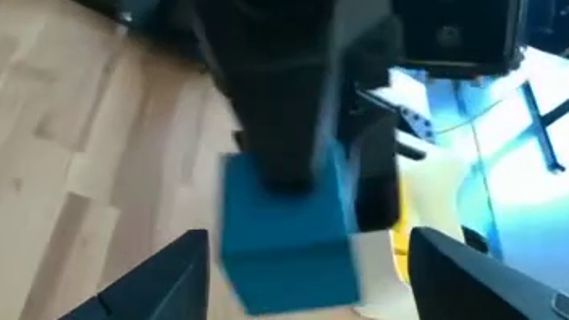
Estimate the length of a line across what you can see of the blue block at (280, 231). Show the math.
True size ≈ 2.8 cm
Opposite edges: (222, 236), (354, 226)
Size in pixels = √((354 - 222)² + (236 - 226)²) = 132 px
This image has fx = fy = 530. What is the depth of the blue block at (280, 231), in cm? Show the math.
Depth = focal length × true size / size in pixels = 530 × 2.8 / 132 = 11.2 cm
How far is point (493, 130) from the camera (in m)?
3.060
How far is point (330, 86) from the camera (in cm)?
12.9
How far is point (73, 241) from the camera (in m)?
0.410
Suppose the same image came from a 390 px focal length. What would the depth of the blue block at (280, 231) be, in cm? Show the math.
Depth = focal length × true size / size in pixels = 390 × 2.8 / 132 = 8.3 cm
